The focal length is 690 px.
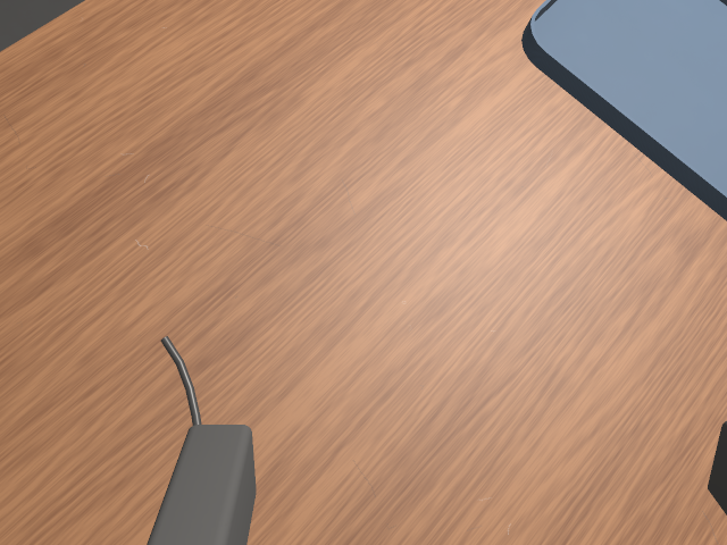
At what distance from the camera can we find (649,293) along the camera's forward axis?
0.460 m

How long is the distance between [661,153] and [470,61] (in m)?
0.152

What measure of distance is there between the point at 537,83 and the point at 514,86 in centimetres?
2.0

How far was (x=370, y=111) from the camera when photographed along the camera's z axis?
1.556 feet

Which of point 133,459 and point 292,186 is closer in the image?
point 133,459

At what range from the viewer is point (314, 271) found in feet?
1.395

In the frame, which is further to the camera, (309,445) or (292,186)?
(292,186)

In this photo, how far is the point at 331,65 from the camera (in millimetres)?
483

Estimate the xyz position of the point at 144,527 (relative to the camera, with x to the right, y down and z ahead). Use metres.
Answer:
(-0.114, 0.133, 0.359)

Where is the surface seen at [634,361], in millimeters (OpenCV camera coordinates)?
(173, 57, 440)

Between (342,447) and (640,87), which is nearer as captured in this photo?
(342,447)

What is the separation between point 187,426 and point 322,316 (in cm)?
9.9

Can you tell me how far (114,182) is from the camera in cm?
42.4

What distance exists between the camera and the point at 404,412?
0.403 m

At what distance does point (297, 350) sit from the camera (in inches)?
15.98

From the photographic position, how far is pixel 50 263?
0.399 meters

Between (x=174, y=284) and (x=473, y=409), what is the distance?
19.3cm

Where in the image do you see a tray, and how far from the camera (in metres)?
(646,78), 0.524 metres
